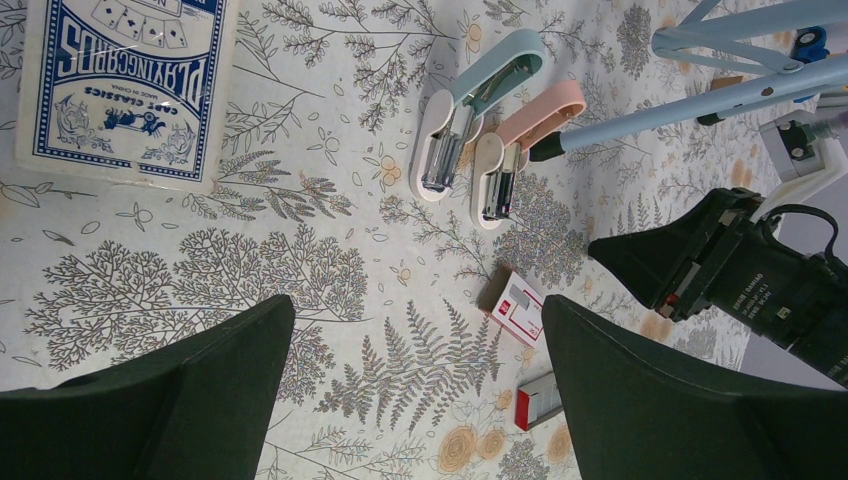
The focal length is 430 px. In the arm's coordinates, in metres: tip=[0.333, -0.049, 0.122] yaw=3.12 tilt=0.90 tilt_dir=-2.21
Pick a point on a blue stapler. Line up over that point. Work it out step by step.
Blue stapler: pixel (470, 100)
Going straight down, the gripper lands at: (302, 249)
Gap right in the image ≈ 0.095 m
Gap up in the image ≈ 0.084 m
Image right, in the arm's axes = (cos(yaw), sin(yaw)) = (cos(3.12), sin(3.12)) = (-1.000, 0.022)
Image up, in the arm's axes = (-sin(yaw), cos(yaw)) = (-0.022, -1.000)
Move = gap right × image right + gap up × image up = 0.095 × (-1.000, 0.022) + 0.084 × (-0.022, -1.000) = (-0.097, -0.082) m
New position = tip + move = (0.333, -0.049) + (-0.097, -0.082) = (0.236, -0.131) m
Length of the move = √((-0.097)² + (-0.082)²) = 0.127 m
Lined up before moving (within 0.02 m)? 0.127 ≥ 0.02, so no
